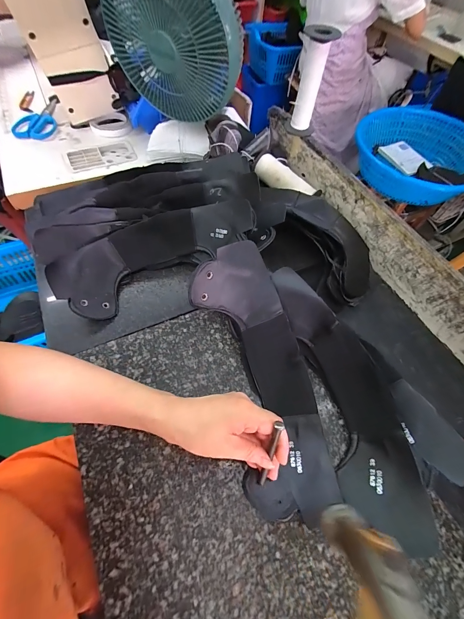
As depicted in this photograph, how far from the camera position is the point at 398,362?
1.333 feet

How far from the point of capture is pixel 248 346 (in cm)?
35.7

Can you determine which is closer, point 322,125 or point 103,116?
point 103,116

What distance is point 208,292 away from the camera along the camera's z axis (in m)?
0.324

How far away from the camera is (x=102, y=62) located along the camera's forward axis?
0.623 metres

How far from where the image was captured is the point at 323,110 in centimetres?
140.8

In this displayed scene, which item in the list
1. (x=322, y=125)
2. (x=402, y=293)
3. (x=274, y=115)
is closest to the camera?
(x=402, y=293)

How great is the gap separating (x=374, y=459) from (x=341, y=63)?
177.6cm

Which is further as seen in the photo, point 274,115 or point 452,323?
point 274,115

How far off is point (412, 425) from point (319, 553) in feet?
0.541

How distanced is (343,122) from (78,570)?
6.293 feet

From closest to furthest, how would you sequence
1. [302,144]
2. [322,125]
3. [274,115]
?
[302,144]
[274,115]
[322,125]

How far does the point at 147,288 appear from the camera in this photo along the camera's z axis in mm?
423

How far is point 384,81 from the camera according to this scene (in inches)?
56.19

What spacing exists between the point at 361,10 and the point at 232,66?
121.3 cm

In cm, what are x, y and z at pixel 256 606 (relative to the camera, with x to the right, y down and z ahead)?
(2.3, 27.5, 24.9)

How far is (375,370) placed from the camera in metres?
0.332

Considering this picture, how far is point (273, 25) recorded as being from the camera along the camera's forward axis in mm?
1715

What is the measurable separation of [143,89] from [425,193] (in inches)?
44.95

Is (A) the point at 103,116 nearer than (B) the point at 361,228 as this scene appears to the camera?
No

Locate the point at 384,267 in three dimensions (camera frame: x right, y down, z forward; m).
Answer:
(0.273, -0.076, 0.481)

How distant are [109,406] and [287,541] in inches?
8.92

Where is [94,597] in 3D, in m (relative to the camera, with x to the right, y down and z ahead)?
(-0.145, 0.304, 0.284)
